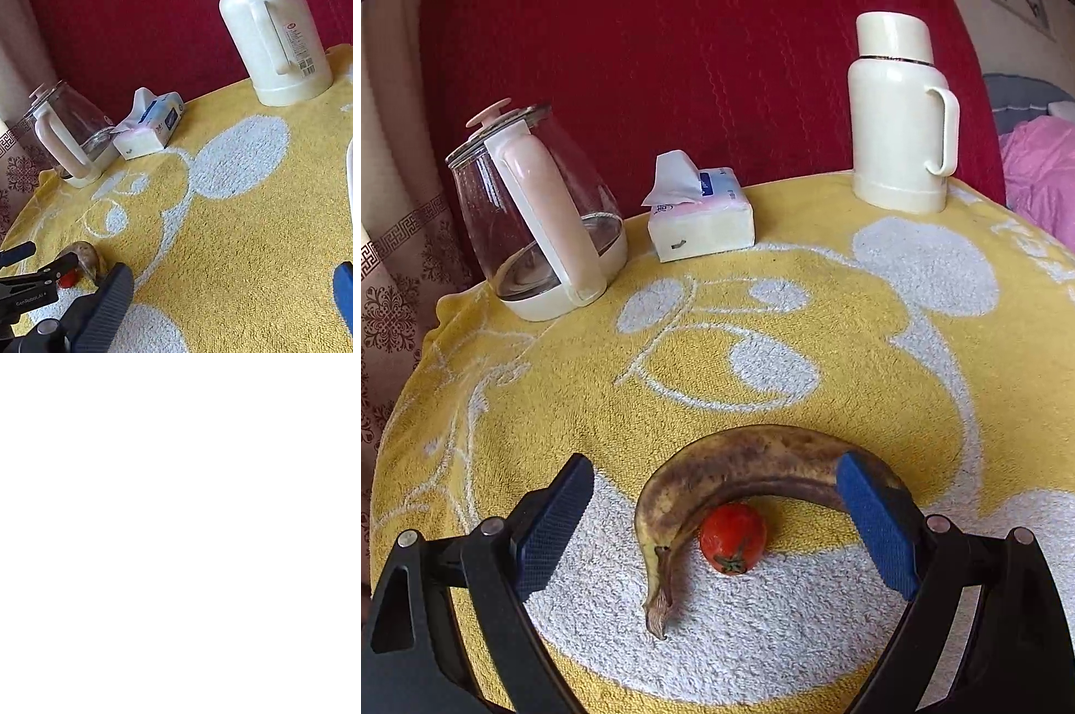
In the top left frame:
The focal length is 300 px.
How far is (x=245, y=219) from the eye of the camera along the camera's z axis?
26.2 cm

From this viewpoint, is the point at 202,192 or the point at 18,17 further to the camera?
the point at 18,17

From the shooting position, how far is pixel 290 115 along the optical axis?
352mm

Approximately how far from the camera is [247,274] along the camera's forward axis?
0.704 feet

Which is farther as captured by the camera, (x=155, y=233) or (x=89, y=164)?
(x=89, y=164)

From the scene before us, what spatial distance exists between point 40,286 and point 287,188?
0.247 meters

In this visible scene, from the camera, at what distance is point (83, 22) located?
3.322ft

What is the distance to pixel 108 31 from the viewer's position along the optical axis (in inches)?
39.35

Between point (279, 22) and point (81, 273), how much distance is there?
39.7 centimetres

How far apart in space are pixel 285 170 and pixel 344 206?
8.6 centimetres

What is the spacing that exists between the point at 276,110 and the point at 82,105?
359 mm

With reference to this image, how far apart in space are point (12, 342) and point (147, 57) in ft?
3.427

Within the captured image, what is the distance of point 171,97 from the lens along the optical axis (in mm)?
526

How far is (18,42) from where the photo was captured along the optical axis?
37.95 inches

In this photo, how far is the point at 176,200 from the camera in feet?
1.141

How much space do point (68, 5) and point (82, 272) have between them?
1.091m

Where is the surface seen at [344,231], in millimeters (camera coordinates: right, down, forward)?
(125, 41, 192)

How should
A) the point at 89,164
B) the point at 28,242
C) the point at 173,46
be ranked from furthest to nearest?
the point at 173,46 > the point at 89,164 > the point at 28,242

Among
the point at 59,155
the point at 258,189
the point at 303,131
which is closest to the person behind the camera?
the point at 258,189

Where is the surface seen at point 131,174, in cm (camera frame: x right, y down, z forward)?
(-7.2, -0.4, 47.1)

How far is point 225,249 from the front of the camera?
248 mm

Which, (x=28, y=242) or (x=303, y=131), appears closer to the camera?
(x=303, y=131)

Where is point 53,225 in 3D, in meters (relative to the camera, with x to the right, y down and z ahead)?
(-0.219, 0.082, 0.482)
